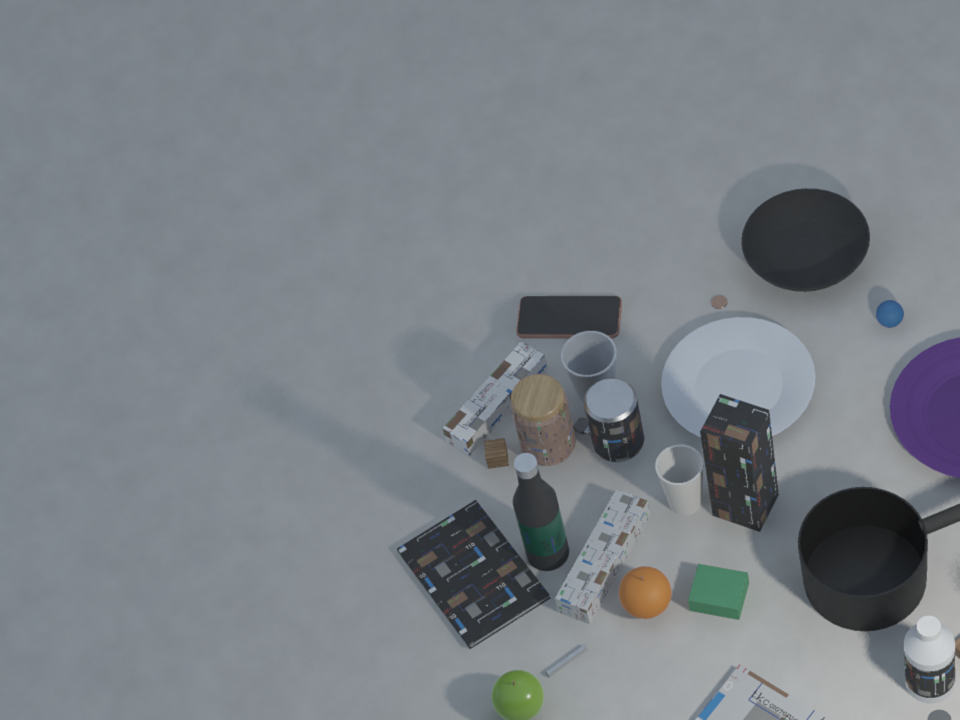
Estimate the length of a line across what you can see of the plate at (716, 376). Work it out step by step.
Actual span ≈ 21.5 cm
Opposite edges: (662, 377), (814, 375)
Span in pixels = √((814 − 662)² + (377 − 375)²) = 152 px
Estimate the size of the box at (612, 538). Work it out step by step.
Actual span ≈ 19.6 cm
Opposite edges: (569, 616), (636, 496)
Span in pixels = √((636 − 569)² + (616 − 496)²) = 137 px
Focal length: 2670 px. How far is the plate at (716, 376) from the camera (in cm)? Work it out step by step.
Depth = focal length × actual span ÷ span in pixels = 2670 × 21.5 ÷ 152 = 377.7 cm
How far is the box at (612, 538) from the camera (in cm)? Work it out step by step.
Depth = focal length × actual span ÷ span in pixels = 2670 × 19.6 ÷ 137 = 382.0 cm
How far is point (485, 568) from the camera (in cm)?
367.4
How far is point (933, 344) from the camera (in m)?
3.786
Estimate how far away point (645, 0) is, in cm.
424.4
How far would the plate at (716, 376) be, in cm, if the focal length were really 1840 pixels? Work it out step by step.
Depth = focal length × actual span ÷ span in pixels = 1840 × 21.5 ÷ 152 = 260.3 cm
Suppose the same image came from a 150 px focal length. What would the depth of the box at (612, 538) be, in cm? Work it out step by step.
Depth = focal length × actual span ÷ span in pixels = 150 × 19.6 ÷ 137 = 21.5 cm
